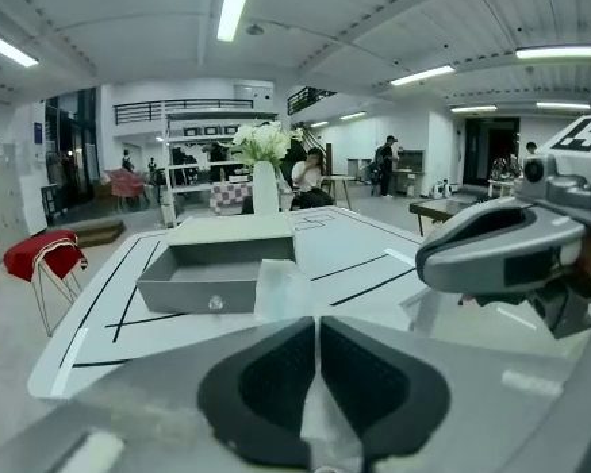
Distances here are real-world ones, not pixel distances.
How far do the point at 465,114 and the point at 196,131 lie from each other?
6.407 meters

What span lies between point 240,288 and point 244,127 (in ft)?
1.384

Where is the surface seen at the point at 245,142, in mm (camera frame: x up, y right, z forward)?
(252, -139, 513)

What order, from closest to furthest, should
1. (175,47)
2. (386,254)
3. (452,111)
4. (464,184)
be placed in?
1. (386,254)
2. (175,47)
3. (452,111)
4. (464,184)

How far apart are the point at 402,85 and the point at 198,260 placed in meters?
4.893

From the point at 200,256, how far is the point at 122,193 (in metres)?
4.430

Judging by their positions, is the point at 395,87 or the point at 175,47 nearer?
the point at 175,47

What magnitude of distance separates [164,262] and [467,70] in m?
4.166

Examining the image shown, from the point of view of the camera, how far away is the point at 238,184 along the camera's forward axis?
1.976m

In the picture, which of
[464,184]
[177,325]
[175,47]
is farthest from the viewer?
[464,184]

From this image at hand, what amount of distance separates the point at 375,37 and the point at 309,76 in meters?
1.586

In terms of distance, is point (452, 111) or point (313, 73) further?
point (452, 111)

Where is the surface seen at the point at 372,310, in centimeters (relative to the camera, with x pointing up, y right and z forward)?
(-10.1, 10.2, 26.0)

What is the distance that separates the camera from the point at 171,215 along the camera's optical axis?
292.9 cm

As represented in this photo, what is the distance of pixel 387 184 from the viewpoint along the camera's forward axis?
4.639 m

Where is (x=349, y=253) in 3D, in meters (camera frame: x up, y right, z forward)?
(-0.038, 0.117, 0.435)

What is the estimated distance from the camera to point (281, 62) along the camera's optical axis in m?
2.846

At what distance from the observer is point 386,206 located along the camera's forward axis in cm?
380.9

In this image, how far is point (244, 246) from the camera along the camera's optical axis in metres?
0.366

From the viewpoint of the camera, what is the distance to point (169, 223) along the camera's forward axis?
118.47 inches

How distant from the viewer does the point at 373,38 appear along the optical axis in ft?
6.195

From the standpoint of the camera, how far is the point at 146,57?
6.777 feet

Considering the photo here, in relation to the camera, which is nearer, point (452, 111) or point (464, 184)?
point (452, 111)
